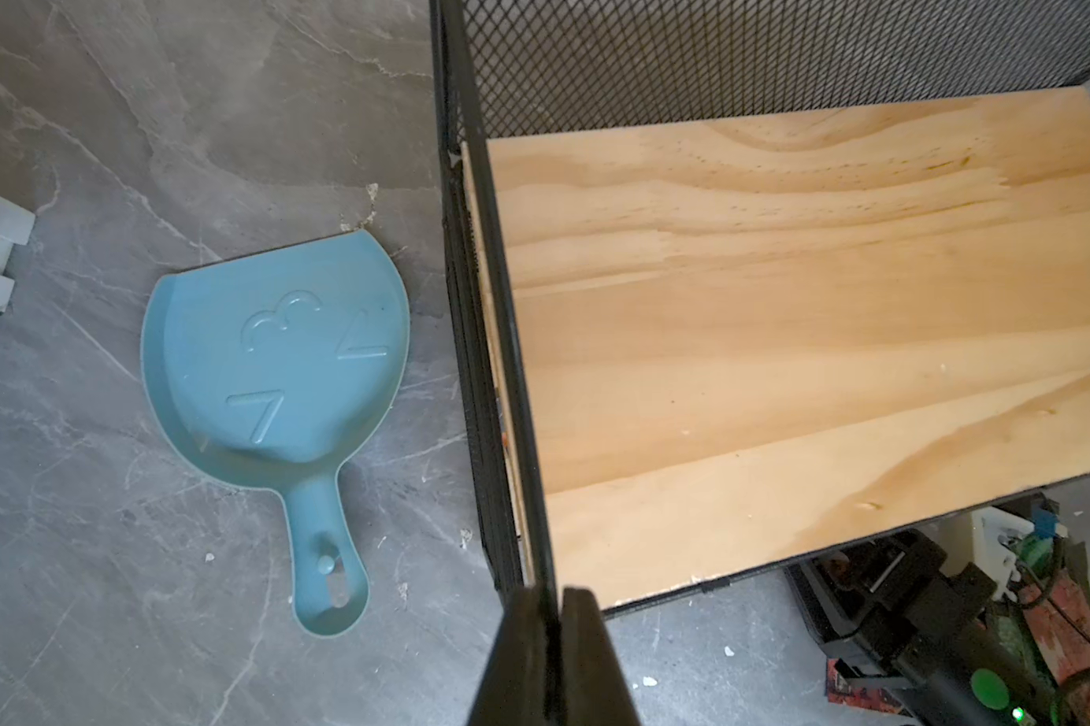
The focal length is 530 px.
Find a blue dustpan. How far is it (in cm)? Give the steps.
Pixel: (273, 352)
Edge pixels: (255, 254), (344, 630)
Size in pixels = √((344 − 255)² + (630 − 254)²) = 386 px
Real size ≈ 20.6 cm
Depth = focal length × real size ÷ size in pixels = 530 × 20.6 ÷ 386 = 28.3 cm
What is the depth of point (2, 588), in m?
0.276
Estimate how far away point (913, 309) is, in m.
0.199
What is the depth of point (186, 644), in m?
0.284
